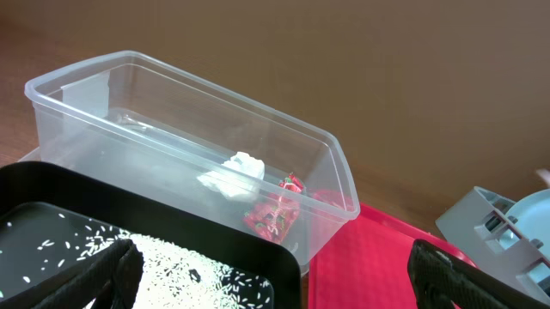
Query: Tell me whether the black tray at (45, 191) is left or right of the end effector.
Result: Left.
Query: How far is the black tray beyond where the jaws currently end, along the gripper axis? Answer in mm.
Result: 142 mm.
